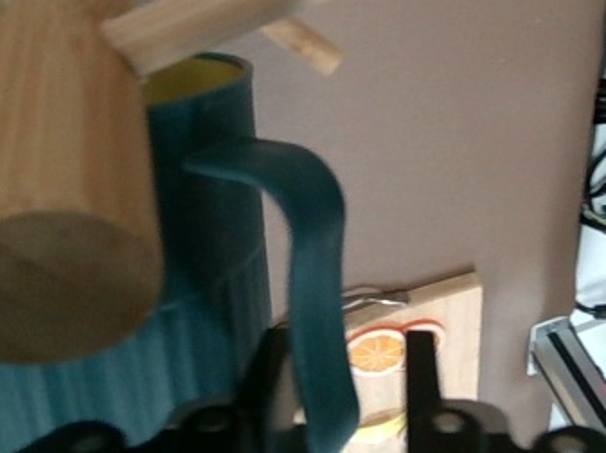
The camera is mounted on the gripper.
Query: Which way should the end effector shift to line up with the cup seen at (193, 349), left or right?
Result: Left
